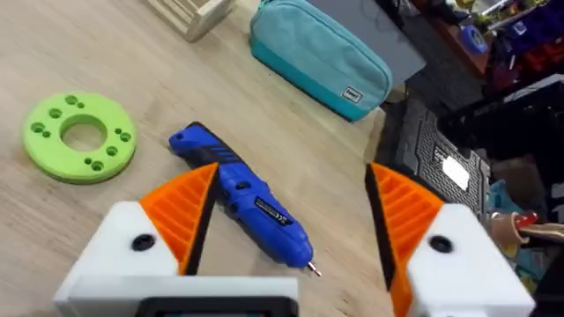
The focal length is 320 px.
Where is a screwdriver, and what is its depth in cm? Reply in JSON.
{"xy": [242, 207], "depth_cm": 33.9}
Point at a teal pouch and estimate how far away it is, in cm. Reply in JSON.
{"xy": [317, 56], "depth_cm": 46.2}
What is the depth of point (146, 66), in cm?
37.7
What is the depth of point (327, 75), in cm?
47.8
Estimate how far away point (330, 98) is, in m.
0.50
